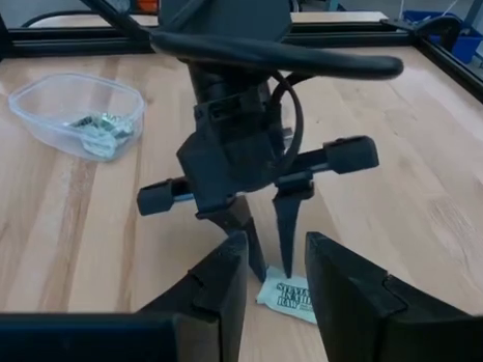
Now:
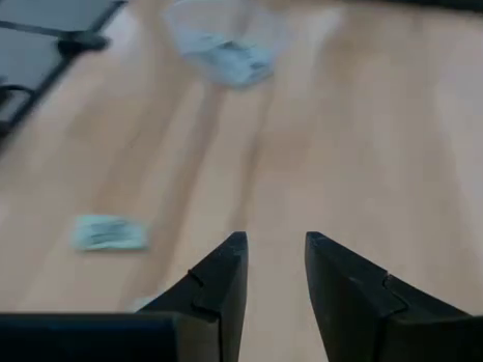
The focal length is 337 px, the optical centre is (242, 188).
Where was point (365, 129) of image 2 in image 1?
hidden
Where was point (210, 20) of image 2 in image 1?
[70, 98]
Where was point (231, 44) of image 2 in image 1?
[90, 119]
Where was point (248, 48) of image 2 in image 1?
[109, 120]
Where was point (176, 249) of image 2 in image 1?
hidden
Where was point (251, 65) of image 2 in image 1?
[115, 136]
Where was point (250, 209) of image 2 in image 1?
[136, 281]
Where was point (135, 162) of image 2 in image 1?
[2, 268]
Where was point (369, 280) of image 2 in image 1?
on the gripper
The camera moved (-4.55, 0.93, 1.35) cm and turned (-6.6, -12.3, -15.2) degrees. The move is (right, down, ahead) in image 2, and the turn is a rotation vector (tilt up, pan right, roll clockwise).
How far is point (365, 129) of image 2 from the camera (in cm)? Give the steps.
In image 1: hidden, so can't triangulate
Depth ≈ 34.3 cm
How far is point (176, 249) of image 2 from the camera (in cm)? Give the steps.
In image 1: hidden, so can't triangulate
Depth ≈ 25.5 cm
